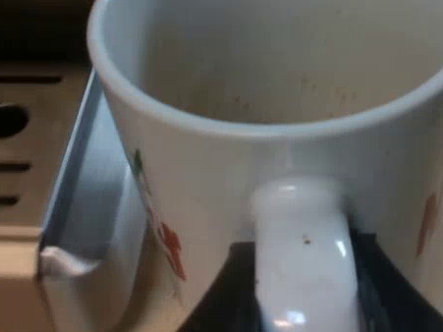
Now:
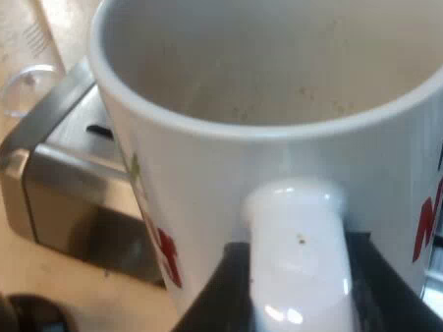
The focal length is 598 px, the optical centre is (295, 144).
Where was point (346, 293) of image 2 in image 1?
moved
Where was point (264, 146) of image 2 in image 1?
moved
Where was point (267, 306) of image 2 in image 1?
moved
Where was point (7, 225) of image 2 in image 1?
out of view
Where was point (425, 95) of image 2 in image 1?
moved
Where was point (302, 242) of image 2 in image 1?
moved
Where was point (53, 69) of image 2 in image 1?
out of view
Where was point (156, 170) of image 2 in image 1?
moved
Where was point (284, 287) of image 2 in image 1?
moved
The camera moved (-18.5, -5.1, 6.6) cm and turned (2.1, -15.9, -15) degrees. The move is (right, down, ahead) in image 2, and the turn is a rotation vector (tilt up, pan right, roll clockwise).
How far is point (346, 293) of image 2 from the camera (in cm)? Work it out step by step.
Same point in image 1: it moved, so can't triangulate
Estimated depth ≈ 9.1 cm
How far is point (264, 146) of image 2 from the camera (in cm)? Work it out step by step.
Same point in image 1: it moved, so can't triangulate
Estimated depth ≈ 10.3 cm
